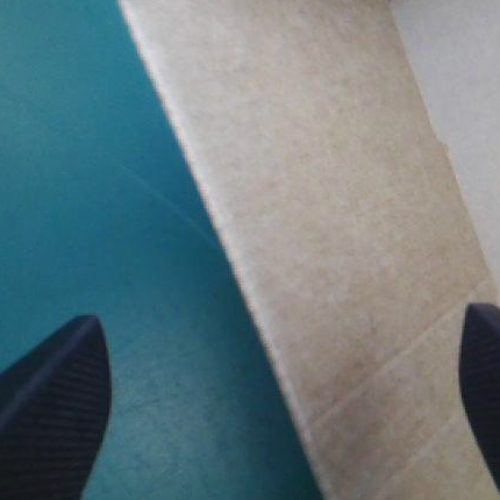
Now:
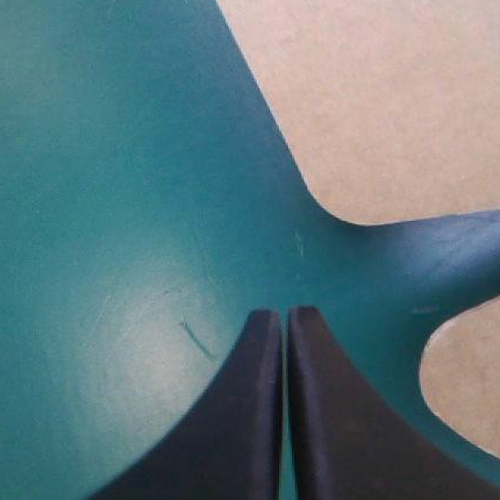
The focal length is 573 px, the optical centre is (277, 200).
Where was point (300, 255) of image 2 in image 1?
out of view
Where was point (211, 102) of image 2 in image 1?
out of view
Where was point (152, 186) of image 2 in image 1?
out of view
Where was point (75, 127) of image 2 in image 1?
out of view
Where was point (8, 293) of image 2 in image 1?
out of view
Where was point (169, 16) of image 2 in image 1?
out of view
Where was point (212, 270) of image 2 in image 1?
out of view
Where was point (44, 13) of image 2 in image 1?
out of view
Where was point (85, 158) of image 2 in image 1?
out of view
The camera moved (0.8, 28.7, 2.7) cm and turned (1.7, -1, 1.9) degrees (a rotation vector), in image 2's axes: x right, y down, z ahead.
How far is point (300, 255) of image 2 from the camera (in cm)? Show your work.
Match in image 1: out of view, so can't triangulate
Depth by eye ≈ 21.2 cm
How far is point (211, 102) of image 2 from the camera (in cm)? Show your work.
Match in image 1: out of view, so can't triangulate
Depth by eye ≈ 21.8 cm
